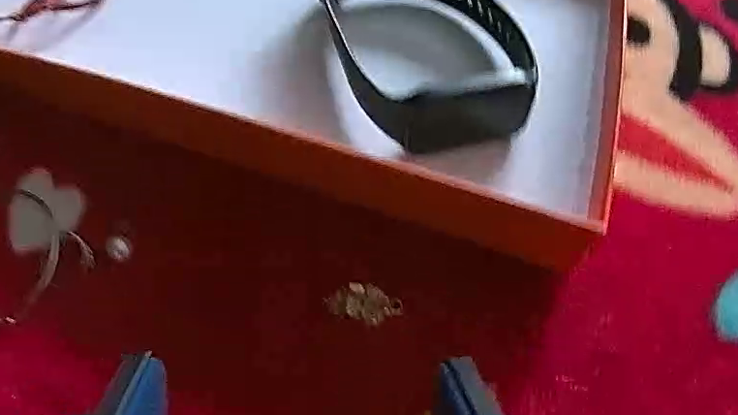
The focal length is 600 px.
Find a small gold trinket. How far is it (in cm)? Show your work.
Position in the image: (358, 301)
Edges: (333, 293), (401, 314)
Apparent size = √((401 − 333)² + (314 − 293)²) = 71 px
Real size ≈ 2.1 cm
Depth = focal length × real size / apparent size = 600 × 2.1 / 71 = 17.7 cm
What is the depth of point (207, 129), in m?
0.174
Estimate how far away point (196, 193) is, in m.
0.189
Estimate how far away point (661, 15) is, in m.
0.223
